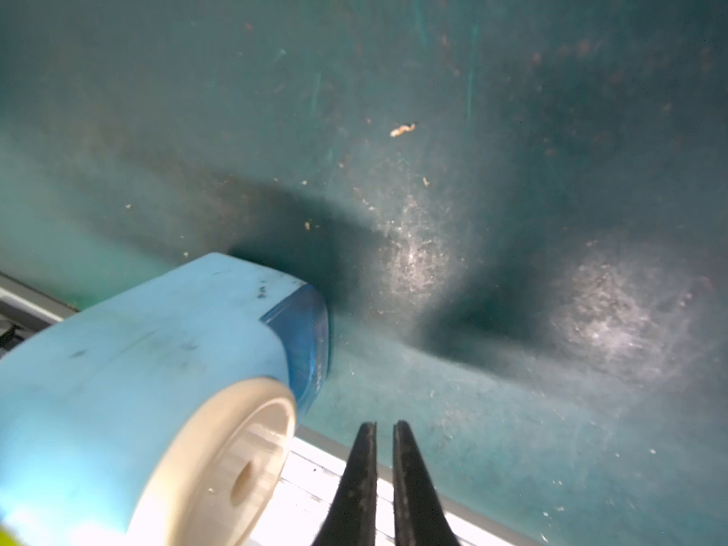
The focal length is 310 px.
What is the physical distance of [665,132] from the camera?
7.0cm

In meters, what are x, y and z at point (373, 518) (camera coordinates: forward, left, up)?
(0.071, -0.002, -0.053)

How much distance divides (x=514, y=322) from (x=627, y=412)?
0.045 metres

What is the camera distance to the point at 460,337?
110mm

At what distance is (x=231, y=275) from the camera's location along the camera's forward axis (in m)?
0.117

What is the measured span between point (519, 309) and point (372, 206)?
0.058 m

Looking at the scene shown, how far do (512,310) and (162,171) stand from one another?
0.151m

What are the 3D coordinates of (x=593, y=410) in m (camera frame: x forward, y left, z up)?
(0.102, -0.078, -0.043)

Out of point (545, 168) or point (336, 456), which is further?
point (336, 456)

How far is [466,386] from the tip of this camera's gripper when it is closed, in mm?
43

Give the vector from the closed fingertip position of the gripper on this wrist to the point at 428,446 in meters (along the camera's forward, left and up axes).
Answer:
(0.040, -0.026, -0.022)

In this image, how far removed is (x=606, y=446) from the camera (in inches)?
4.11

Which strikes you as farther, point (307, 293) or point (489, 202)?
point (307, 293)

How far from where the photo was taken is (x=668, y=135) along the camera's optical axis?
7.0 centimetres

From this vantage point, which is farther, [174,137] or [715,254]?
[174,137]

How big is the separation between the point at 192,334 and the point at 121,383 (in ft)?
0.061

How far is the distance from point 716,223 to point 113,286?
0.854ft

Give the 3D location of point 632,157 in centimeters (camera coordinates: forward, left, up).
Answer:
(7.4, -6.7, 2.7)

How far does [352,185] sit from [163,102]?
8.5 cm

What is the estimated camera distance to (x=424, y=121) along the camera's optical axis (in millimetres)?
90

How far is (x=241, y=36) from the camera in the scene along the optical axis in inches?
4.00

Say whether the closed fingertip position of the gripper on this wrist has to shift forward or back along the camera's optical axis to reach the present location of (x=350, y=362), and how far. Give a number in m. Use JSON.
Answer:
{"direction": "forward", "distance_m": 0.039}

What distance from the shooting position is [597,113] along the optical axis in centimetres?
7.4

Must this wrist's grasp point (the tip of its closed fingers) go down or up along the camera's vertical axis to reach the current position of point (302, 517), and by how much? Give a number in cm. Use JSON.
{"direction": "down", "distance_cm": 9.6}

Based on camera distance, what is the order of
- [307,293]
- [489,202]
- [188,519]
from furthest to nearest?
[307,293] → [489,202] → [188,519]

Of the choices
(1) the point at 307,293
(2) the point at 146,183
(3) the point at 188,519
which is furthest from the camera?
(2) the point at 146,183

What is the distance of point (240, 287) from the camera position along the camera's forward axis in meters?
0.110
